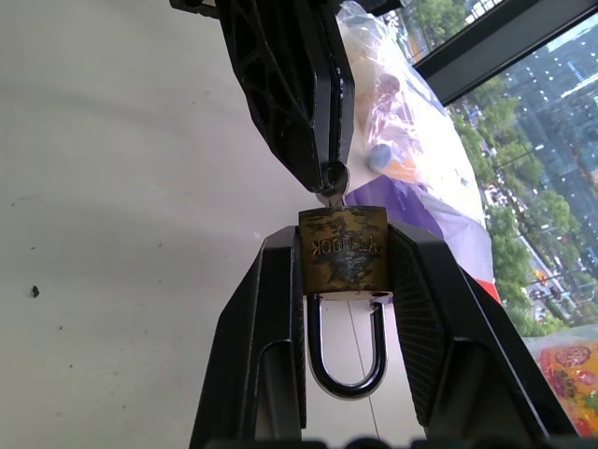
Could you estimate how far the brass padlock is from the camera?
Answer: 9.3 centimetres
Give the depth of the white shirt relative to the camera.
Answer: I don't see a white shirt.
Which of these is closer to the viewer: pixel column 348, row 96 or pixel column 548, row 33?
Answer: Pixel column 348, row 96
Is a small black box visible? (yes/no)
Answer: No
